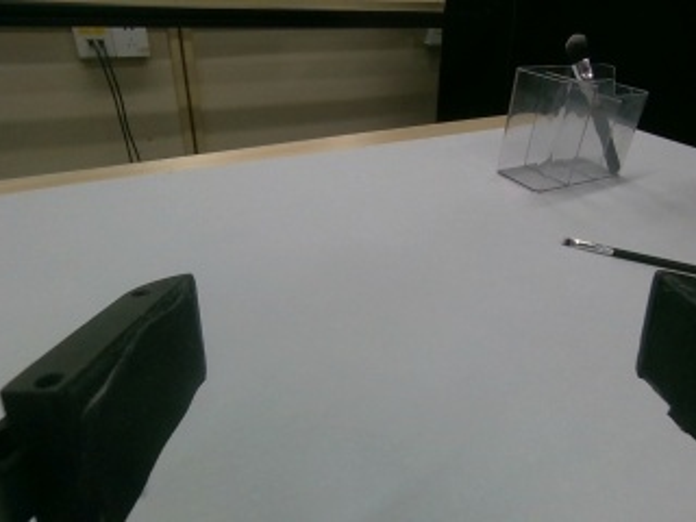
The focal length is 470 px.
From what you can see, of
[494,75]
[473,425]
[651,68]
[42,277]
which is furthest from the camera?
[494,75]

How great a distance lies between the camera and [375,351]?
245 millimetres

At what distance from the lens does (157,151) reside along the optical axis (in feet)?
4.769

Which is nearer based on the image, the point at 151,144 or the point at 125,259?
the point at 125,259

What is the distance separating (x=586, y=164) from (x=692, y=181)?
13.5 centimetres

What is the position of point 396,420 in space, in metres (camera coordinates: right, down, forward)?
(0.022, 0.071, 0.208)

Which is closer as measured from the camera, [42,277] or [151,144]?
[42,277]

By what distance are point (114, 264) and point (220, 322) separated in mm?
95

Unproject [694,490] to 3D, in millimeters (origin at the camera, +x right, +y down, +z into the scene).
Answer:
(140, 93, 181)

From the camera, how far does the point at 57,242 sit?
32.3 centimetres

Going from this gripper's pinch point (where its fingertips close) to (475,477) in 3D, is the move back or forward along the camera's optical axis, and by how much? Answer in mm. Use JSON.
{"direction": "forward", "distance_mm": 73}

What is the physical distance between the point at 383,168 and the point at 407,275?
18.5 centimetres

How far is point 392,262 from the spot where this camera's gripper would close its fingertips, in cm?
20.8

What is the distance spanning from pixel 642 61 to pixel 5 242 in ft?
3.876

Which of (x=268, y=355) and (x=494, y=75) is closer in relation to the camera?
(x=268, y=355)

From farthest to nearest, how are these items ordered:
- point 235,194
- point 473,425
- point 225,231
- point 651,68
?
point 651,68 → point 235,194 → point 225,231 → point 473,425

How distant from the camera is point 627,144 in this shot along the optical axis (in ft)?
1.477

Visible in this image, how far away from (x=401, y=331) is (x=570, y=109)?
0.264m

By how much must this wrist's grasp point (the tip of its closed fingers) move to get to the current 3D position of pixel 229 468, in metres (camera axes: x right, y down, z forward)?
(-0.063, 0.075, 0.075)

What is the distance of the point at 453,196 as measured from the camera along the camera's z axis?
413mm

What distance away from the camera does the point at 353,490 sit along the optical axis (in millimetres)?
180

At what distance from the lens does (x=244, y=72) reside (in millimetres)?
1483

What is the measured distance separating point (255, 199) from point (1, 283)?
7.05 inches

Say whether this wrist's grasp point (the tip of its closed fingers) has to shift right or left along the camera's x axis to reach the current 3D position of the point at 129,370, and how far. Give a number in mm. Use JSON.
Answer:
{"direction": "left", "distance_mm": 46}

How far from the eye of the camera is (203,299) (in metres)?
0.278

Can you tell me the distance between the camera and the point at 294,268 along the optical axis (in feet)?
1.012

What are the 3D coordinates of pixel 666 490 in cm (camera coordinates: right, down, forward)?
(12.8, 9.2, 18.1)
